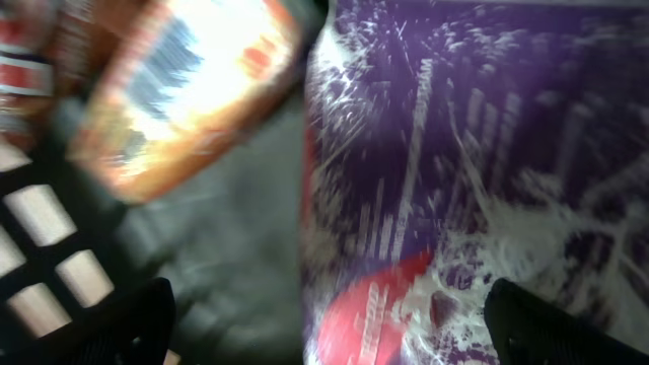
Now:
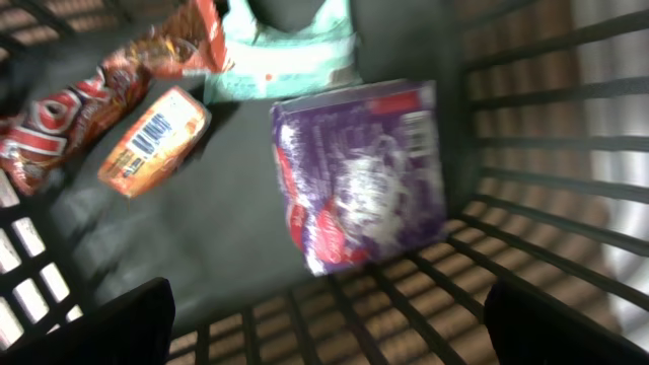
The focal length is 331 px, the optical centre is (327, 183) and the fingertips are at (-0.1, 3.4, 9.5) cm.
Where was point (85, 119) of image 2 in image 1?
[80, 21]
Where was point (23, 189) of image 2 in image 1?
[16, 146]
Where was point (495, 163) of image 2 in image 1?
out of view
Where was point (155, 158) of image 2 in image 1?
[177, 133]
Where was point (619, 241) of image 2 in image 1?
out of view
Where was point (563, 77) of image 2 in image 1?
out of view
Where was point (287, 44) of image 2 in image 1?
out of view
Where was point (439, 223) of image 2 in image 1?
out of view
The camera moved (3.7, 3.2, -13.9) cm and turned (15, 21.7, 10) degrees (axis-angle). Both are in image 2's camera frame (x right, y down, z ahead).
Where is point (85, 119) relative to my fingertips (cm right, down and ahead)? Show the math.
Match in image 1: (80, 21)
Lens distortion: small
With the camera's turn undone = (80, 21) rotated by (-15, -21.7, -10) degrees = (-196, 140)
Disparity in x = -196 − 85 = -281 px
Pixels from centre = -196 − 327 = -523 px
Depth = (focal length × move right − pixels from centre × move ahead) / disparity = (331 × 3.7 − (-523) × (-13.9)) / (-281) = (1224.7 − 7269.7) / (-281) = -6045 / (-281) = 21.5 cm
Right of the camera ≈ -15.9 cm
Down from the camera ≈ -4.2 cm
From the fingertips = (right, down, depth) − fingertips = (-15.9, -4.2, 21.5) − (-0.1, 3.4, 9.5) = (-15.8, -7.6, 12.0) cm
Between the fingers? no
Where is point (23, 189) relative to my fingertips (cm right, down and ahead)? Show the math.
Match in image 1: (16, 146)
Lens distortion: small
With the camera's turn undone = (16, 146) rotated by (-15, -21.7, -10) degrees = (-400, 355)
Disparity in x = -400 − 23 = -423 px
Pixels from centre = -400 − 327 = -727 px
Depth = (focal length × move right − pixels from centre × move ahead) / disparity = (331 × 3.7 − (-727) × (-13.9)) / (-423) = (1224.7 − 10105.3) / (-423) = -8880.6 / (-423) = 21.0 cm
Right of the camera ≈ -19.6 cm
Down from the camera ≈ 0.4 cm
From the fingertips = (right, down, depth) − fingertips = (-19.6, 0.4, 21.0) − (-0.1, 3.4, 9.5) = (-19.5, -3.0, 11.5) cm
Between the fingers? no
